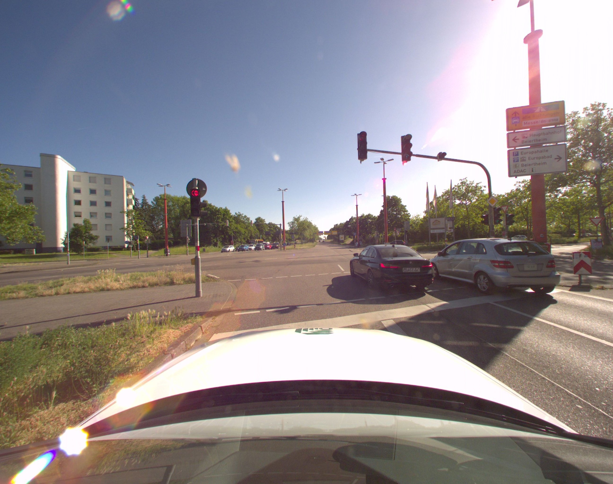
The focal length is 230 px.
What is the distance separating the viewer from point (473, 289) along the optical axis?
7147 millimetres

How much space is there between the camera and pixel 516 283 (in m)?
5.86

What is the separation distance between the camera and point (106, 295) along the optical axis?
24.3 feet

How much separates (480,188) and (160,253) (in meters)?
59.2

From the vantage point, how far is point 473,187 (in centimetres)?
3539

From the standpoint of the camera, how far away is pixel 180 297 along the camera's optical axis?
22.2 feet

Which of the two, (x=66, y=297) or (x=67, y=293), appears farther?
(x=67, y=293)

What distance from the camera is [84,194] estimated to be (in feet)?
175

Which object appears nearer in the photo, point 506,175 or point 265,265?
point 506,175

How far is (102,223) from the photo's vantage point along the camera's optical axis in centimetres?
5492

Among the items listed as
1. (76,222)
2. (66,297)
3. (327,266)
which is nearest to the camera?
(66,297)

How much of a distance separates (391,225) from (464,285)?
57464mm

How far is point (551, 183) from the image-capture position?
23.3 meters

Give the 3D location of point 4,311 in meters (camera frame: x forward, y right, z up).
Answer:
(5.89, -7.86, -1.80)

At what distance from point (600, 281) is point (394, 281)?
297 inches

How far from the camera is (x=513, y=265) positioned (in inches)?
236

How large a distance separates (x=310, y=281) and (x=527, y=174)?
10.1 m

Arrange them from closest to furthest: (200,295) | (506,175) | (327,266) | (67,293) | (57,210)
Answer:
(200,295)
(67,293)
(506,175)
(327,266)
(57,210)

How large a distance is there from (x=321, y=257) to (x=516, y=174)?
14.9 m

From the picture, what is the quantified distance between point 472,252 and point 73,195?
247ft

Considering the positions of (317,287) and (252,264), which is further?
(252,264)

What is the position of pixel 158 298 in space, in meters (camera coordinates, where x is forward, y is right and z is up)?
(6.83, -4.55, -1.69)

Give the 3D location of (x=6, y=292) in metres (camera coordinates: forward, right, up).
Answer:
(8.17, -10.82, -1.82)
